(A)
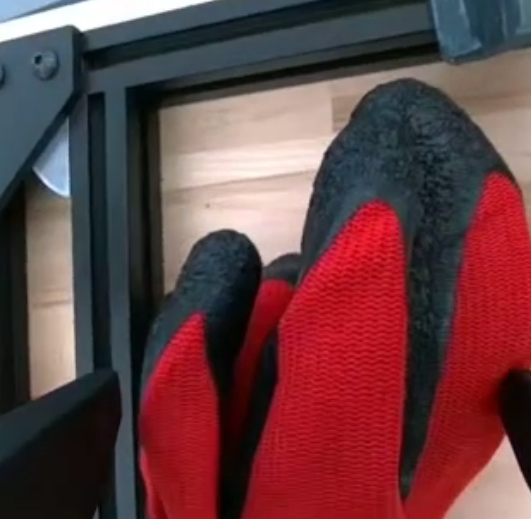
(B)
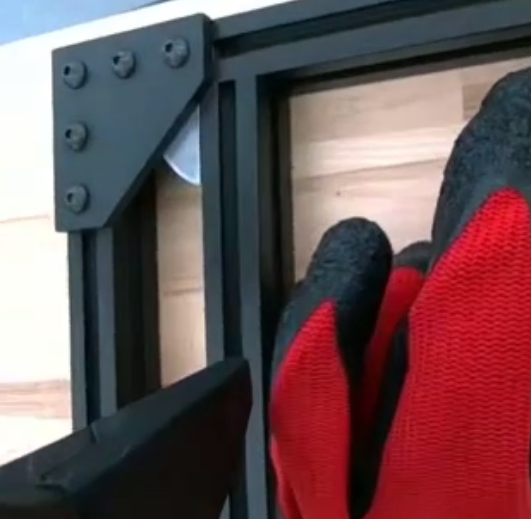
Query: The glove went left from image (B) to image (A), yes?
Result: Yes
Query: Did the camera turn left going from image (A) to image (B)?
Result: Yes
